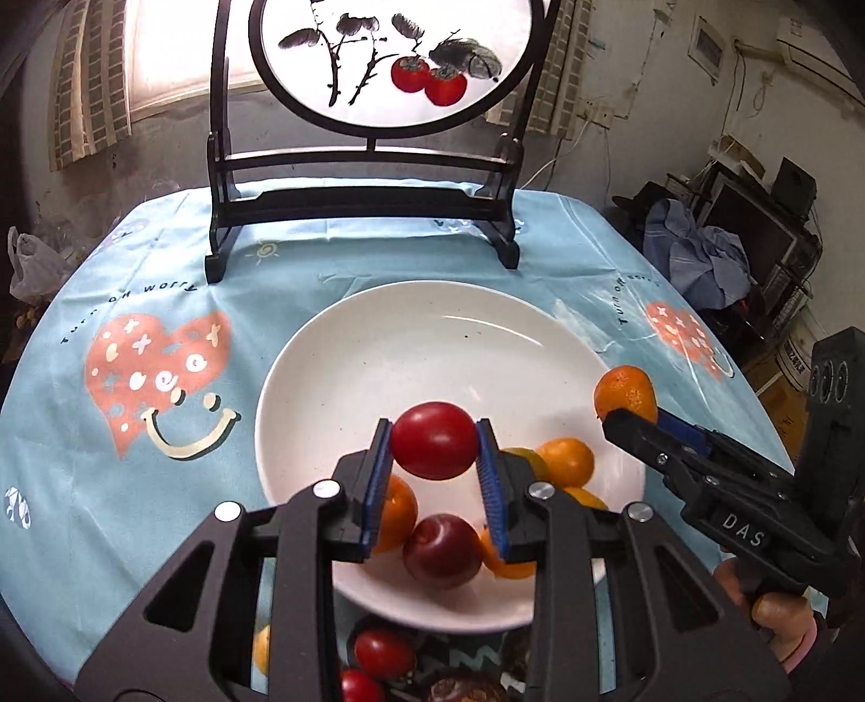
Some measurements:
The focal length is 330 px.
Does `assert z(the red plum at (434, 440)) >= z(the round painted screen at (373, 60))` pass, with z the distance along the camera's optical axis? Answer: no
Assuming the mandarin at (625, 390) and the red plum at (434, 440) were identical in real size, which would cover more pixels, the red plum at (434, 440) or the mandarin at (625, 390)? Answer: the red plum
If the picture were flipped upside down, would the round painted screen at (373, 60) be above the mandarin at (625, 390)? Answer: no
